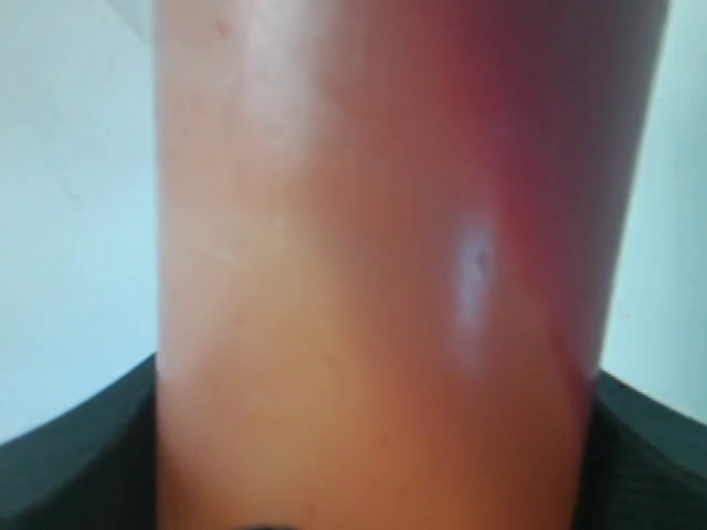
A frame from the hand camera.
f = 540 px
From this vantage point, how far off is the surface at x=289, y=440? It's roughly 2.9 in from the lens.
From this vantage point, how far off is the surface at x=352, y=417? It's roughly 2.8 in from the lens.
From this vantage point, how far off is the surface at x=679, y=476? It's roughly 2.7 in from the lens.
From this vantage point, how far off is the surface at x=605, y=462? It's roughly 3.2 in from the lens.
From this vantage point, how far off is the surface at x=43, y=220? It's roughly 10.1 in from the lens.
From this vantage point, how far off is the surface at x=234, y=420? It's roughly 2.9 in from the lens.
